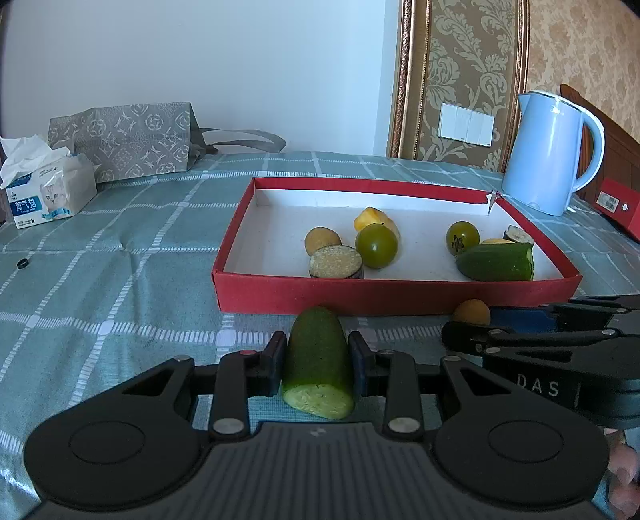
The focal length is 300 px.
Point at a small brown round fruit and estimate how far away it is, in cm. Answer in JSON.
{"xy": [321, 237], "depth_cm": 23.4}
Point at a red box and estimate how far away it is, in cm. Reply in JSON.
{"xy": [256, 277], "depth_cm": 17.6}
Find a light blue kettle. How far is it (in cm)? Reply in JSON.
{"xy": [541, 172], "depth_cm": 42.9}
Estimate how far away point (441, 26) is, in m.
0.51
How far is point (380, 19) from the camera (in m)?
0.56
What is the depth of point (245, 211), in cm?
28.4
